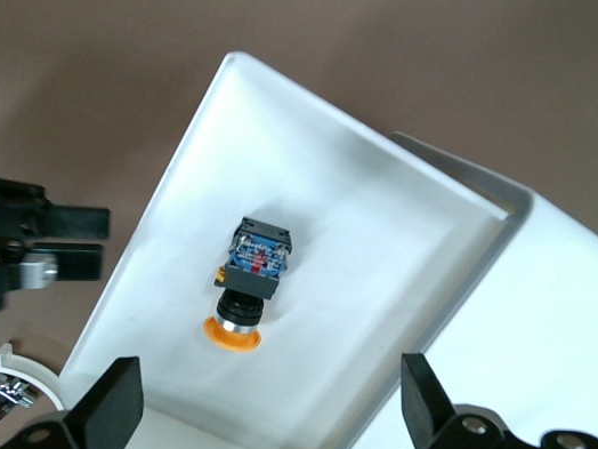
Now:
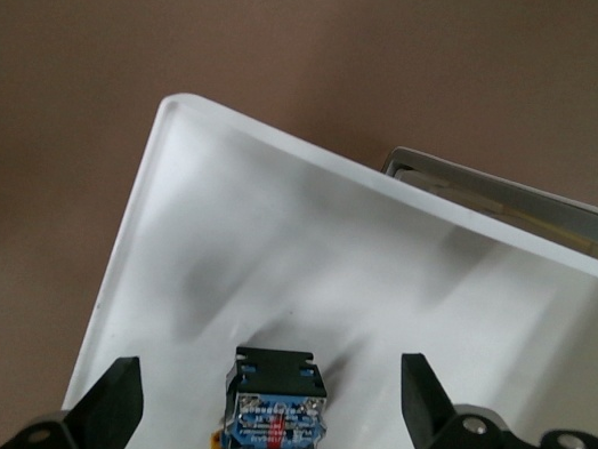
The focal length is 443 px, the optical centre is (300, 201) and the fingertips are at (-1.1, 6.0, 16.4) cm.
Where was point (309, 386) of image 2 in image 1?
[282, 239]
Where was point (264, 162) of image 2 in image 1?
[289, 109]
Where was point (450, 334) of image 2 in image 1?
[379, 237]
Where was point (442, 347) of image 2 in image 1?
[373, 245]
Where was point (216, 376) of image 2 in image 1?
[228, 233]
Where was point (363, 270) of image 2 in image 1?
[334, 184]
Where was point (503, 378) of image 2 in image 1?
[415, 276]
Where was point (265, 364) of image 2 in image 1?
[258, 225]
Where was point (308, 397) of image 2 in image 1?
[280, 243]
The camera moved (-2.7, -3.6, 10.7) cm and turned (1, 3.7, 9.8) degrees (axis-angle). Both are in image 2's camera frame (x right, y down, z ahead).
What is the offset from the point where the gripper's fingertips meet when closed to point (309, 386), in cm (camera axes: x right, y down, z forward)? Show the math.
Match in image 1: (282, 239)
Lens distortion: small
With the camera's turn undone = (282, 239) rotated by (-1, -3.7, -9.8) degrees = (261, 252)
Shift in y = 252 − 386 = -134 px
Pixels from centre = 252 − 201 = 51 px
Depth = (focal length × move down − pixels from centre × move ahead) / shift = (443 × (-3.6) − 51 × 10.7) / (-134) = (-1594.8 − 545.7) / (-134) = -2140.5 / (-134) = 16.0 cm
Right of the camera = (x − centre x) × depth / focal length = (309 − 300) × 16.0 / 443 = 0.3 cm
Down from the camera = (y − centre y) × depth / focal length = (386 − 201) × 16.0 / 443 = 6.7 cm
From the fingertips = (right, down, depth) − fingertips = (0.3, 6.7, 16.0) − (-1.1, 6.0, 16.4) = (1.4, 0.7, -0.4) cm
Is that point where the fingertips would close? yes
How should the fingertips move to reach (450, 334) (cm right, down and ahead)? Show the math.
Match in image 1: (379, 237)
Lens distortion: small
With the camera's turn undone = (379, 237) rotated by (-1, -3.7, -9.8) degrees = (356, 233)
Shift in y = 233 − 334 = -101 px
Pixels from centre = 233 − 201 = 32 px
Depth = (focal length × move down − pixels from centre × move ahead) / shift = (443 × (-3.6) − 32 × 10.7) / (-101) = (-1594.8 − 342.4) / (-101) = -1937.2 / (-101) = 19.2 cm
Right of the camera = (x − centre x) × depth / focal length = (450 − 300) × 19.2 / 443 = 6.5 cm
Down from the camera = (y − centre y) × depth / focal length = (334 − 201) × 19.2 / 443 = 5.8 cm
From the fingertips = (right, down, depth) − fingertips = (6.5, 5.8, 19.2) − (-1.1, 6.0, 16.4) = (7.6, -0.2, 2.8) cm
Is that point where the fingertips would close? no
